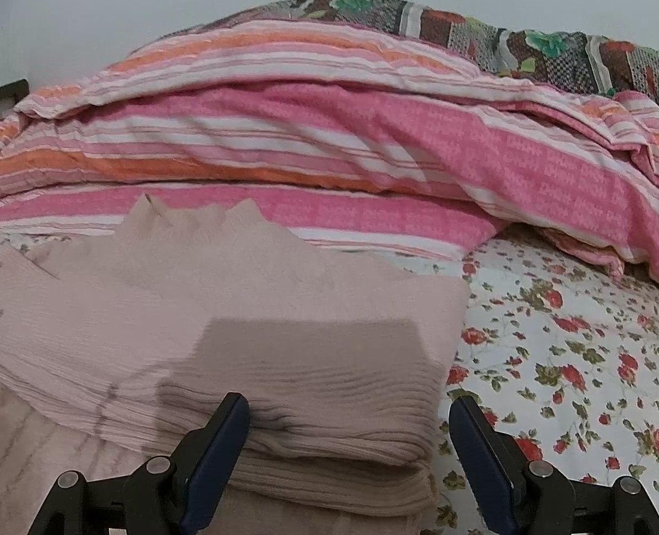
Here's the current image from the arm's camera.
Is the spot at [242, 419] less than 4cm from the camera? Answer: no
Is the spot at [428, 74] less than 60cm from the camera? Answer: yes
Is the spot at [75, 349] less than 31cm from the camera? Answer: yes
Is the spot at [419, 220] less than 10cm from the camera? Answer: no
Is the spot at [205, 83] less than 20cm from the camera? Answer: no
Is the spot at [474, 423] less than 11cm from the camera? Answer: yes
